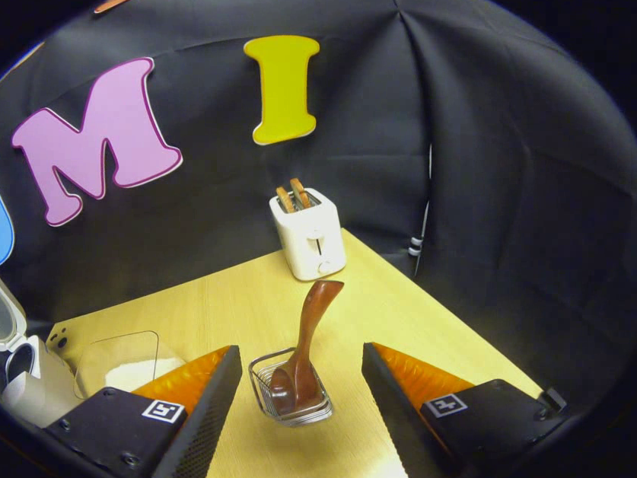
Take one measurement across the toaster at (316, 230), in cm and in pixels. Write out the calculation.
Actual size ≈ 12.0 cm
Edge pixels: (281, 241), (338, 224)
Size in the image = √((338 − 281)² + (241 − 224)²) = 59 px
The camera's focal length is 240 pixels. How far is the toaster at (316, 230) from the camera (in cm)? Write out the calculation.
Distance = focal length × actual size ÷ size in the image = 240 × 12.0 ÷ 59 = 48.8 cm
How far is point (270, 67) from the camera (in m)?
0.36
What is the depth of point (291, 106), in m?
0.45
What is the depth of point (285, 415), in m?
0.21
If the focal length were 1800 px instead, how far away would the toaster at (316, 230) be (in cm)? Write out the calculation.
Distance = focal length × actual size ÷ size in the image = 1800 × 12.0 ÷ 59 = 366.1 cm
